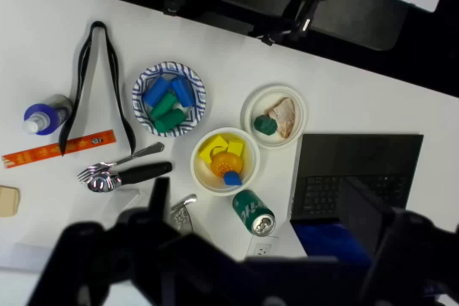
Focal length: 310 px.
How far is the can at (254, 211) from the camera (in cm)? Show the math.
Real size ≈ 6.3 cm
Opposite edges: (243, 223), (264, 203)
Size in pixels = √((264 - 243)² + (223 - 203)²) = 29 px
Distance from the camera = focal length × real size / size in pixels = 310 × 6.3 / 29 = 67.3 cm
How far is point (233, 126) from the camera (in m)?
0.71
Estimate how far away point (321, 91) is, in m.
0.73
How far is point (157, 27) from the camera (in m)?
0.62
